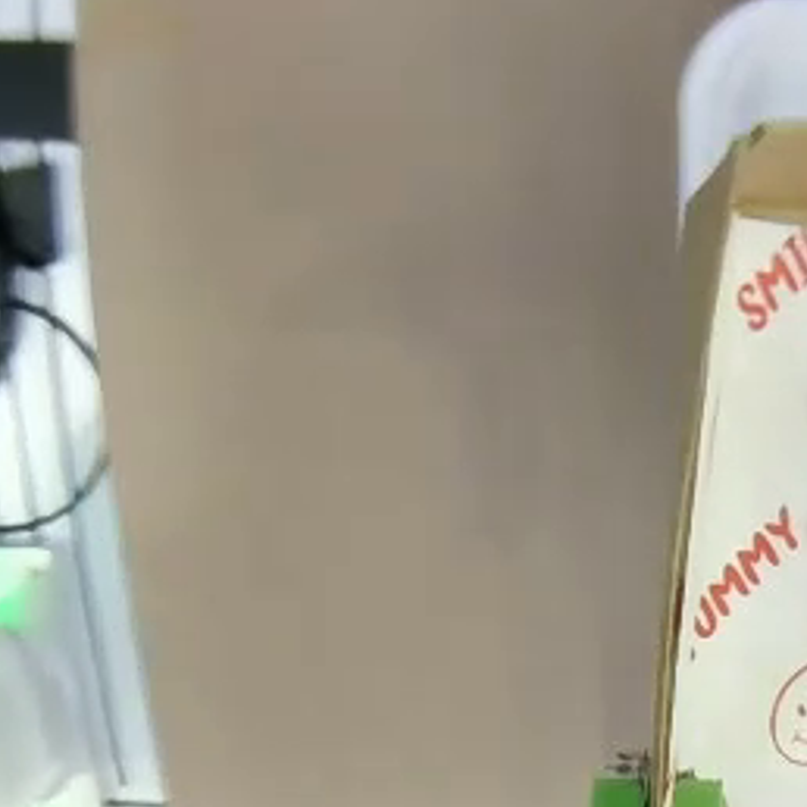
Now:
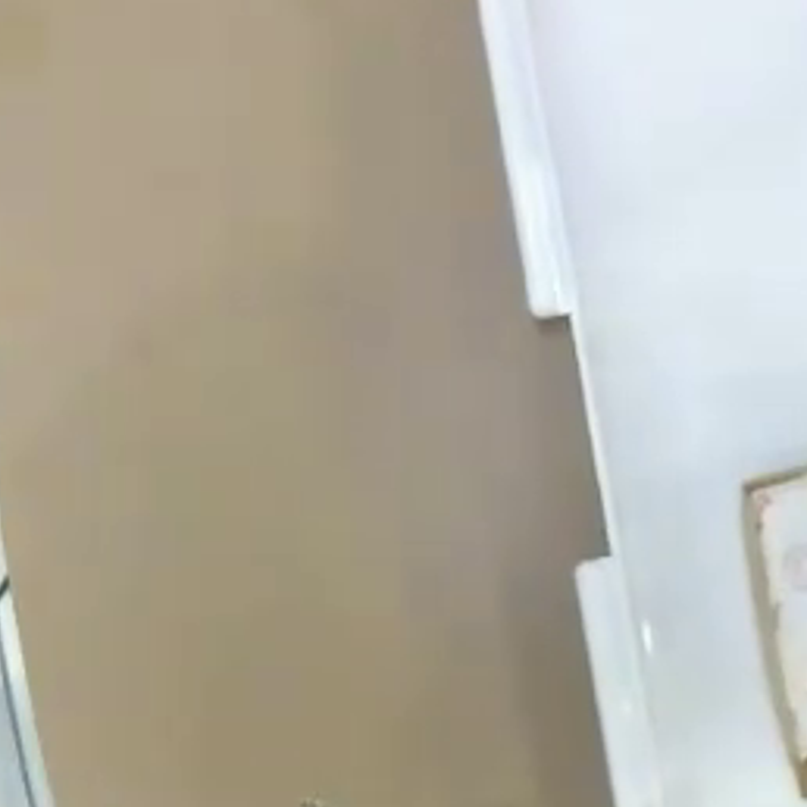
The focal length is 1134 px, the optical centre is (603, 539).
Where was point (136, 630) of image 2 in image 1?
[250, 641]
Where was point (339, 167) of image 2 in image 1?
[496, 234]
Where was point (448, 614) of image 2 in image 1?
[548, 670]
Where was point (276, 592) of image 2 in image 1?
[390, 630]
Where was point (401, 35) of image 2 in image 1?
[579, 97]
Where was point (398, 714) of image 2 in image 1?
[490, 743]
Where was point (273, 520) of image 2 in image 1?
[394, 568]
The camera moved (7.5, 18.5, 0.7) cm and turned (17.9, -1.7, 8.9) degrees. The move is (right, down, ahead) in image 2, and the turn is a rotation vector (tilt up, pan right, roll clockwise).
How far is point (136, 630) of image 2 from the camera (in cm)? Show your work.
In image 1: (250, 641)
Lens distortion: too large to triangulate
Estimated depth ≈ 46.4 cm
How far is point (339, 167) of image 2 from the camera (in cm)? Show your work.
In image 1: (496, 234)
Lens distortion: too large to triangulate
Estimated depth ≈ 45.7 cm
